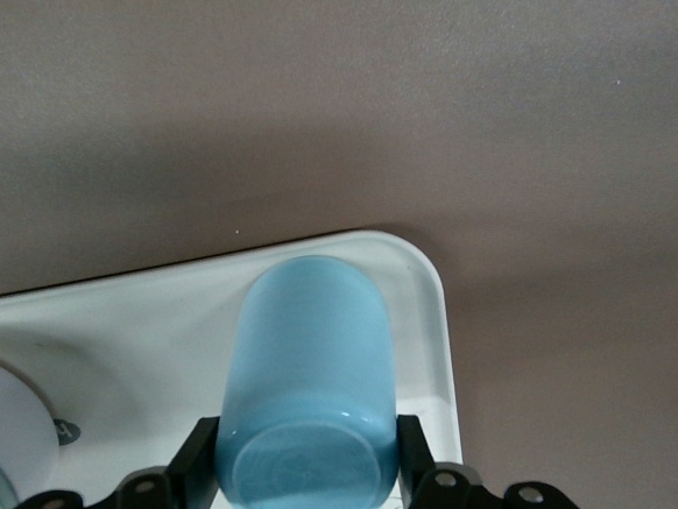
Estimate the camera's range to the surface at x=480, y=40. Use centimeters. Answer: roughly 17.4 cm
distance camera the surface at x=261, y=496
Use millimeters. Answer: roughly 132 mm
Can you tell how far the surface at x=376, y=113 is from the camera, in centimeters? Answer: roughly 18.2 cm
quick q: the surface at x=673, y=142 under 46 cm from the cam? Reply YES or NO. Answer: YES
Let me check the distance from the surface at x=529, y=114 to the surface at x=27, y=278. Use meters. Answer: roughly 0.227 m
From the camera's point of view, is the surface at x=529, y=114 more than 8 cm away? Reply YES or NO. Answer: YES
